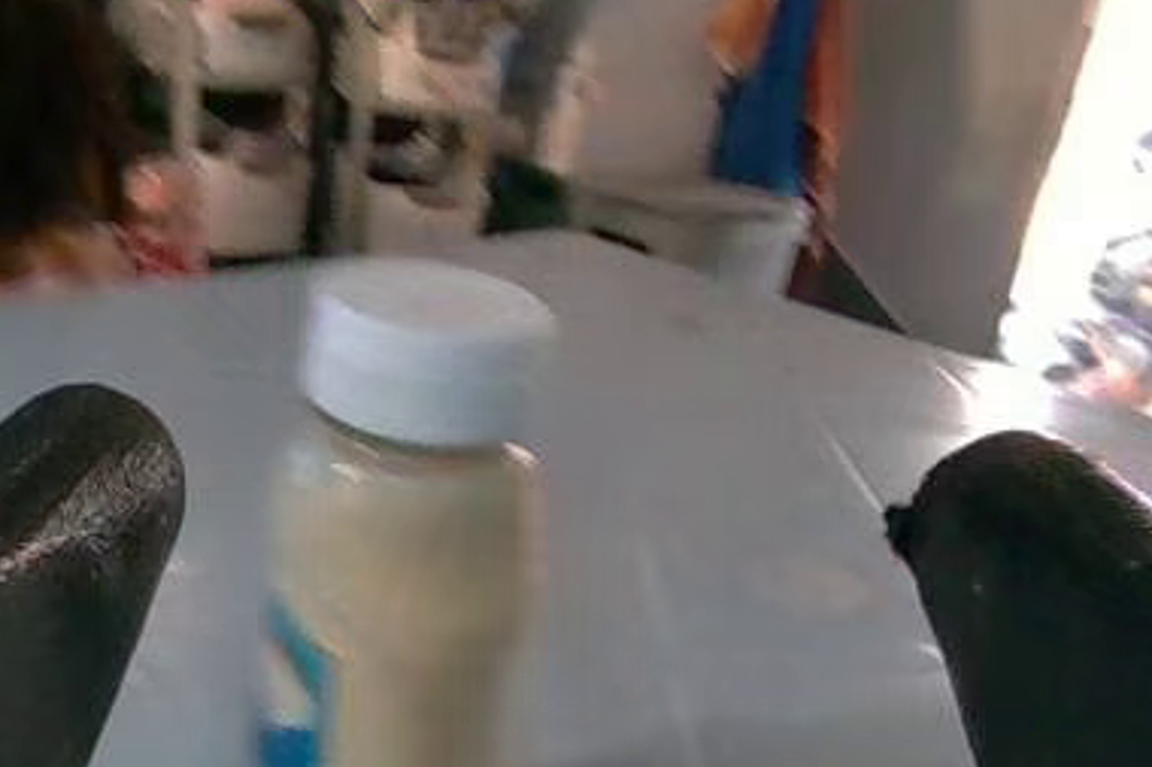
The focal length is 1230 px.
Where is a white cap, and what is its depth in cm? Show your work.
Location: (422, 350)
Endpoints: (309, 331), (535, 376)
Apparent span = √((535 − 309)² + (376 − 331)²) = 230 px
Physical span ≈ 3.7 cm
Distance = focal length × physical span ÷ apparent span = 1230 × 3.7 ÷ 230 = 19.8 cm
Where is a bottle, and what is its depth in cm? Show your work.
Location: (407, 492)
Endpoints: (267, 621), (510, 655)
Apparent span = √((510 − 267)² + (655 − 621)²) = 245 px
Physical span ≈ 4.2 cm
Distance = focal length × physical span ÷ apparent span = 1230 × 4.2 ÷ 245 = 21.1 cm
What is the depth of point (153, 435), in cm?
10.1
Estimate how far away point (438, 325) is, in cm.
19.0
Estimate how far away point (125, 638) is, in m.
0.094
